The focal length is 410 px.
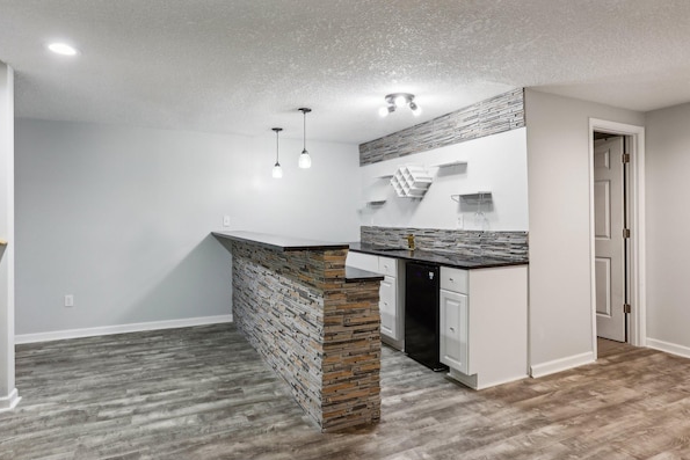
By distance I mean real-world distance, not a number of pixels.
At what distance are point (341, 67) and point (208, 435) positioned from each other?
8.14 ft

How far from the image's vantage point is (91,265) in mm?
4458

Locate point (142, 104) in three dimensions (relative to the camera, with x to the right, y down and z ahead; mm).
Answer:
(-1835, -1133, 3729)

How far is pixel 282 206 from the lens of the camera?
529cm

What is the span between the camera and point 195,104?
147 inches

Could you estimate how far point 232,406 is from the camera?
276 cm

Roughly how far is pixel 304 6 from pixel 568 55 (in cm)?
173

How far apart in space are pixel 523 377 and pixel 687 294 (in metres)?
1.85

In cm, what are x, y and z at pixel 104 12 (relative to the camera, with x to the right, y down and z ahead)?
(-120, -109, 205)

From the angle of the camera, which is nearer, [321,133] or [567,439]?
[567,439]

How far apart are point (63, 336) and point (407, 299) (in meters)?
3.60

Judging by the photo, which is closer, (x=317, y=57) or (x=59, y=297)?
(x=317, y=57)

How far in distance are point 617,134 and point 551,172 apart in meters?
1.30

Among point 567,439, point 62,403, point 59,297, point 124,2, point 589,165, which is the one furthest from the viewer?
point 59,297

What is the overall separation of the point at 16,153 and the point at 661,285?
6459 mm

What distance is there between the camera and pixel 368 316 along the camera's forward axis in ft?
8.37

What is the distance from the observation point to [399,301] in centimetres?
384

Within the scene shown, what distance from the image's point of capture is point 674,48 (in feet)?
8.15

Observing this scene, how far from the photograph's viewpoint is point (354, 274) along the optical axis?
2.63m

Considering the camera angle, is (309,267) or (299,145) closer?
(309,267)

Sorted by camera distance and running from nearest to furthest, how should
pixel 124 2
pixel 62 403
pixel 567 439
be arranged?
1. pixel 124 2
2. pixel 567 439
3. pixel 62 403

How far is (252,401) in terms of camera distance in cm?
283

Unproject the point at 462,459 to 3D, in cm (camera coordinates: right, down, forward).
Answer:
(61, 120, 216)
